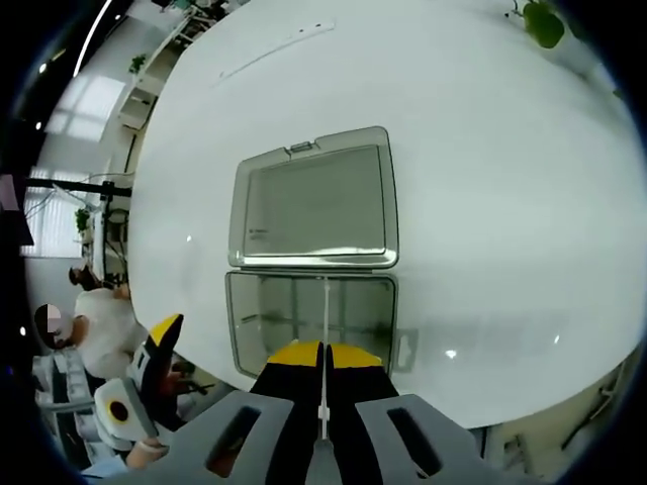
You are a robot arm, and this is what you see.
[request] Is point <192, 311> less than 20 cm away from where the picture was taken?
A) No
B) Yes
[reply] A
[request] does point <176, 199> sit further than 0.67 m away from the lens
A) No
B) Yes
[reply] A
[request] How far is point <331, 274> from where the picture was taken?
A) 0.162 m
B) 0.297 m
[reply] A
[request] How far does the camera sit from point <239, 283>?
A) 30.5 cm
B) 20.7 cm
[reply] B
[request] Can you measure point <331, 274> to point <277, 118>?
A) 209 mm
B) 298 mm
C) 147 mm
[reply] A
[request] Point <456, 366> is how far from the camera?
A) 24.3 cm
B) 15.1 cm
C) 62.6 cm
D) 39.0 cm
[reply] B
